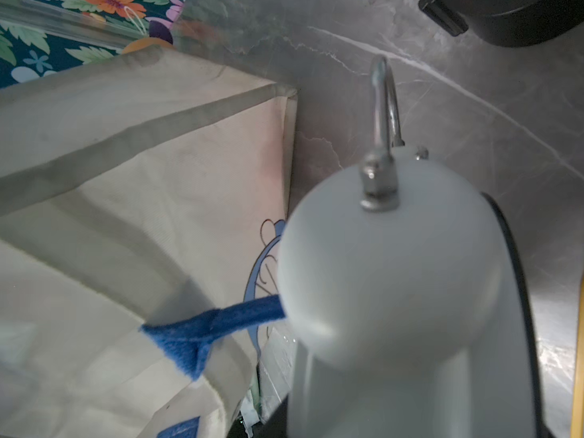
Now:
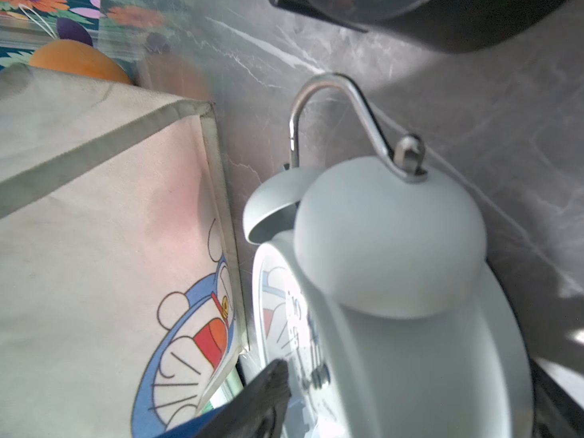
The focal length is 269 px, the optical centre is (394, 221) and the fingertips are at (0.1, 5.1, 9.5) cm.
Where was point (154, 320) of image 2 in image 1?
[259, 234]
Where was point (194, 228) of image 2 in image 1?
[280, 180]
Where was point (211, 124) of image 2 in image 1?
[294, 106]
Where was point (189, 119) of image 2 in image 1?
[279, 99]
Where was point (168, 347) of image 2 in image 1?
[264, 259]
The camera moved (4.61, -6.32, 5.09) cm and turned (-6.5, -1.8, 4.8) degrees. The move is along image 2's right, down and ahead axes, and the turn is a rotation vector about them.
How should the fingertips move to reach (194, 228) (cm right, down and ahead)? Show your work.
In image 1: (280, 180)
Lens distortion: small
With the camera's turn undone = (280, 180) rotated by (6.5, 1.8, -4.8) degrees = (283, 158)
Parallax in x = 283 - 194 = 89 px
Pixels from centre = 283 - 394 = -111 px
Depth = (focal length × move right - pixels from centre × move ahead) / parallax = (269 × 4.61 - (-111) × 5.09) / 89 = (1240.09 - (-564.99)) / 89 = 1805.08 / 89 = 20.3 cm
Right of the camera ≈ -15.3 cm
Down from the camera ≈ 0.5 cm
Offset = (right, down, depth) - fingertips = (-15.3, 0.5, 20.3) - (0.1, 5.1, 9.5) = (-15.4, -4.6, 10.8) cm
If I closed now, would that point be between the fingertips? no
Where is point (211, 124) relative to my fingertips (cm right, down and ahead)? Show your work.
In image 1: (294, 106)
Lens distortion: small
With the camera's turn undone = (294, 106) rotated by (6.5, 1.8, -4.8) degrees = (287, 79)
Parallax in x = 287 - 211 = 76 px
Pixels from centre = 287 - 394 = -107 px
Depth = (focal length × move right - pixels from centre × move ahead) / parallax = (269 × 4.61 - (-107) × 5.09) / 76 = (1240.09 - (-544.63)) / 76 = 1784.72 / 76 = 23.5 cm
Right of the camera ≈ -16.2 cm
Down from the camera ≈ -7.9 cm
Offset = (right, down, depth) - fingertips = (-16.2, -7.9, 23.5) - (0.1, 5.1, 9.5) = (-16.3, -13.0, 14.0) cm
If I closed now, would that point be between the fingertips? no
